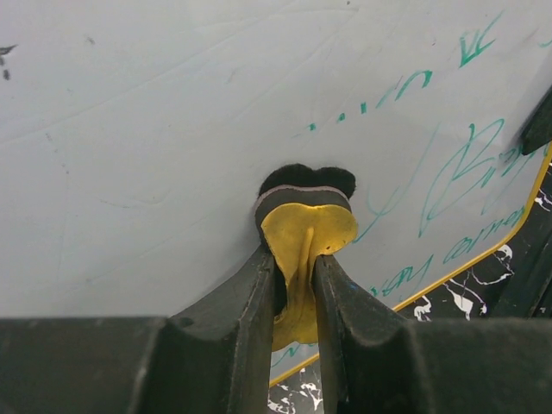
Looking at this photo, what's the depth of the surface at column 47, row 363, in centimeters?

Estimated at 3.2 centimeters.

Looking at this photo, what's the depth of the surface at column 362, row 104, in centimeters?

Estimated at 12.7 centimeters.

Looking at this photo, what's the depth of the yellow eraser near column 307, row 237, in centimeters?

Estimated at 12.5 centimeters.

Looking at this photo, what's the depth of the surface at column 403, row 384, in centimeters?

Estimated at 3.2 centimeters.

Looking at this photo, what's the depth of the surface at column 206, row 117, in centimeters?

Estimated at 10.6 centimeters.

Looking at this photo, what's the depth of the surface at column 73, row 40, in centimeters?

Estimated at 8.6 centimeters.

